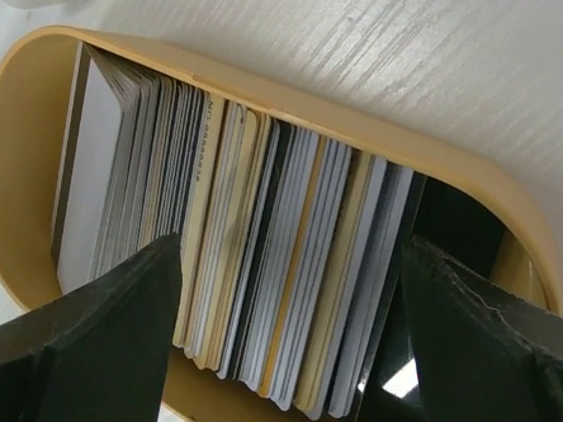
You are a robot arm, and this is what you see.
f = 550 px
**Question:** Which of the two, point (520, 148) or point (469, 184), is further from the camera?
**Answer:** point (520, 148)

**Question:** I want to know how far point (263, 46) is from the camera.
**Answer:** approx. 0.183 m

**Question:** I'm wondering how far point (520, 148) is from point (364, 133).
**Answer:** approx. 0.048 m

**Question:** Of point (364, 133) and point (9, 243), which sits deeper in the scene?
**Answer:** point (9, 243)

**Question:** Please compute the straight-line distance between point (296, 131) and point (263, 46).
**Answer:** approx. 0.050 m

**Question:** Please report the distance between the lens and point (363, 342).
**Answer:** approx. 0.158 m

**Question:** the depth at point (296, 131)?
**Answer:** approx. 0.148 m

